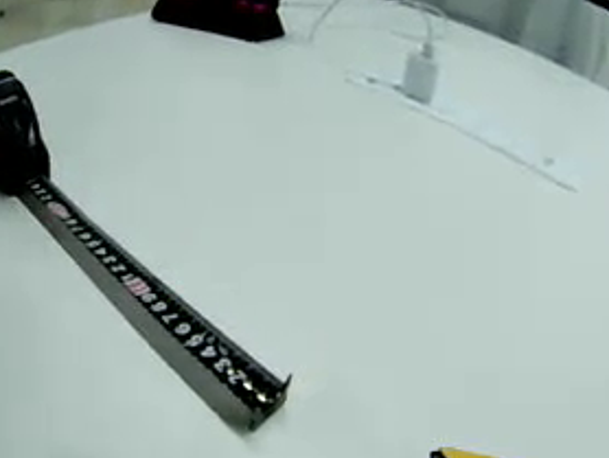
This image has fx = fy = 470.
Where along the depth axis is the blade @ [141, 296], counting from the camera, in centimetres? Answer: Approx. 23.7 cm
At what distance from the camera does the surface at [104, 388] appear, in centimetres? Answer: Approx. 19.4 cm
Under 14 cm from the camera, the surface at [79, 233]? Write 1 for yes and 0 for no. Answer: 0
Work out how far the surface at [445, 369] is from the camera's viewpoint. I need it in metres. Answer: Approx. 0.233 m
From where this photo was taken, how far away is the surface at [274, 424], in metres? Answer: Approx. 0.197 m
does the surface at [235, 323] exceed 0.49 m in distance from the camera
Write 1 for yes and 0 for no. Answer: 0
